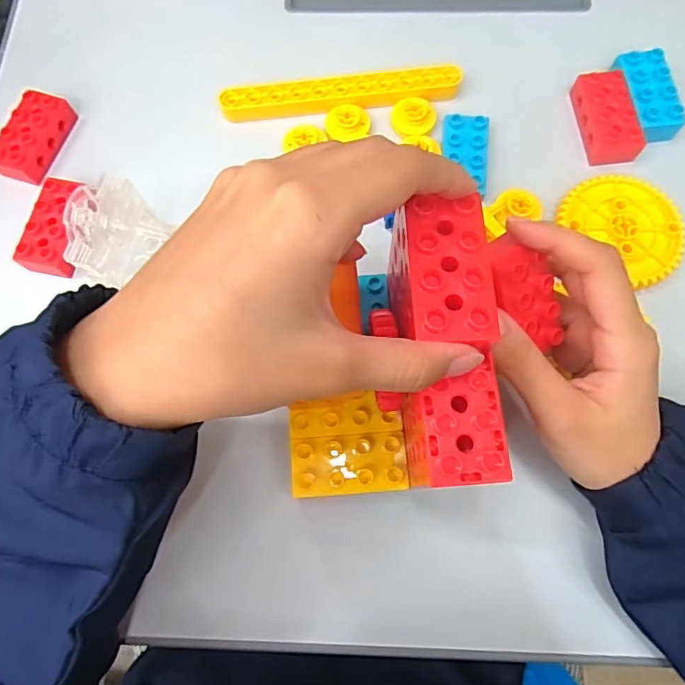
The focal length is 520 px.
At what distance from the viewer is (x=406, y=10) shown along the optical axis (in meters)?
0.42

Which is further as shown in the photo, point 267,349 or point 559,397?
point 559,397

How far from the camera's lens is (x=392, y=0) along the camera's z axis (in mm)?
427

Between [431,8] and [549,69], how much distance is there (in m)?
0.11

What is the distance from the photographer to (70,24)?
15.87 inches

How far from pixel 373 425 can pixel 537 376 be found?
0.307ft

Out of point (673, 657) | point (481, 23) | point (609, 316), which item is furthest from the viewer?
point (481, 23)

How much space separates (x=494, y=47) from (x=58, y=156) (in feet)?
1.11

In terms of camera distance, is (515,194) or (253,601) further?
(515,194)

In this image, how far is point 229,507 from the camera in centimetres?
31.3

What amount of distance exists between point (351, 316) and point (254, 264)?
0.351 ft

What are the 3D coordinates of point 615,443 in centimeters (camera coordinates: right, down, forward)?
(12.2, 4.5, 23.6)

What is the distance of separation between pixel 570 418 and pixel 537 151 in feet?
0.74

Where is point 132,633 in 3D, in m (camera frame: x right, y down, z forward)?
(-0.116, 0.162, 0.296)

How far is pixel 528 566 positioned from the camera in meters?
0.30

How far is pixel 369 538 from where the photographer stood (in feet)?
1.00

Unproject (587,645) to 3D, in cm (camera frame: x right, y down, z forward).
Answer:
(13.3, 16.4, 28.8)

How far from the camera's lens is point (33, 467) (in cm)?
16.5

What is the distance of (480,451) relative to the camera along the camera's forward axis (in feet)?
0.68

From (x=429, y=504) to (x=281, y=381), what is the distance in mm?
176

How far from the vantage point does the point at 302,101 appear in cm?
37.7

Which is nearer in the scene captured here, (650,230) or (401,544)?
(401,544)

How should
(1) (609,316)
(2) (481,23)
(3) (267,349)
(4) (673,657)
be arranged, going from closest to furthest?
(3) (267,349) → (1) (609,316) → (4) (673,657) → (2) (481,23)
